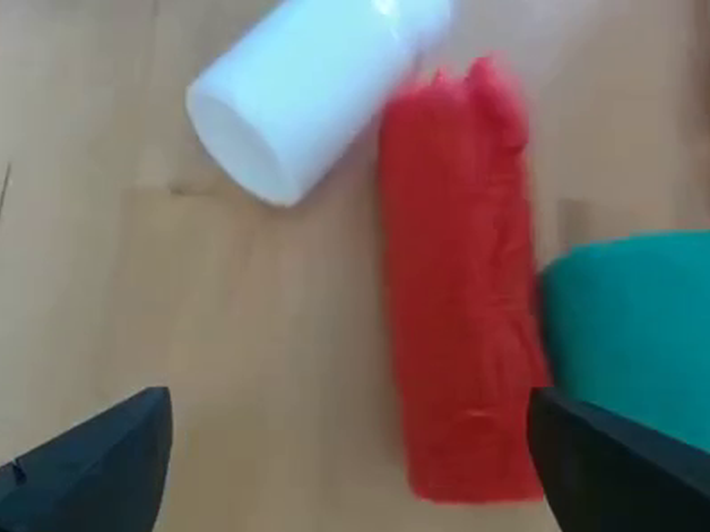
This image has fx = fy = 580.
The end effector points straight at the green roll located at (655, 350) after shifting 70 mm to the right and 2 mm up.
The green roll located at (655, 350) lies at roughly 136 mm from the camera.
